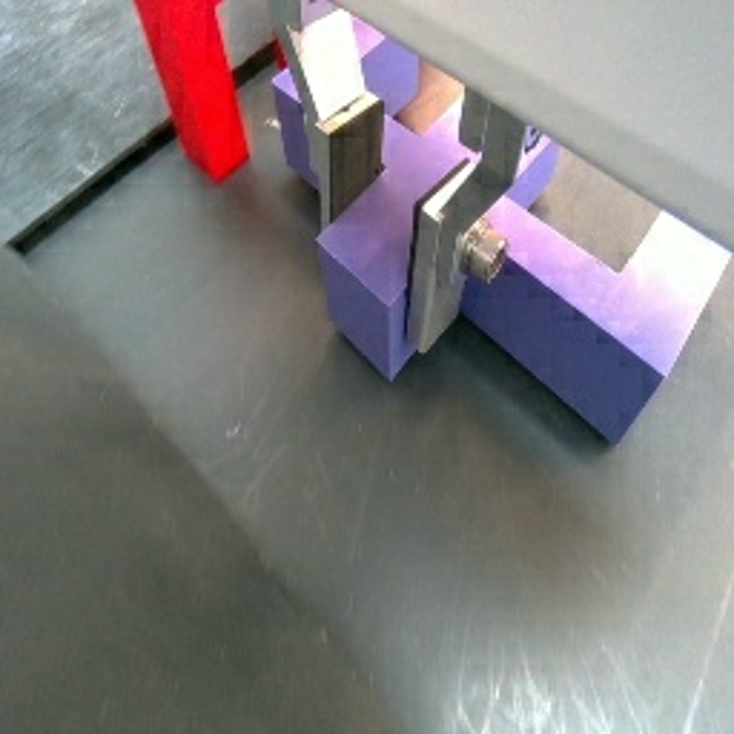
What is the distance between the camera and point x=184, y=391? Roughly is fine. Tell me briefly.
Somewhere near 158 mm.
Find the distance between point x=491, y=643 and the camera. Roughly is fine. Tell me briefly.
Roughly 116 mm.
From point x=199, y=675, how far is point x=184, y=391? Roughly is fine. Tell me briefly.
About 87 mm apart.
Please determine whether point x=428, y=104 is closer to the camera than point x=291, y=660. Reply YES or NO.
NO
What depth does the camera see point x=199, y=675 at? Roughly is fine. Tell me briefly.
About 86 mm.
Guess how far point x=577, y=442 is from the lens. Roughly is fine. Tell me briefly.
139 mm or so.
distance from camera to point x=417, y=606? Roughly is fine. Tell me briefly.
About 121 mm.
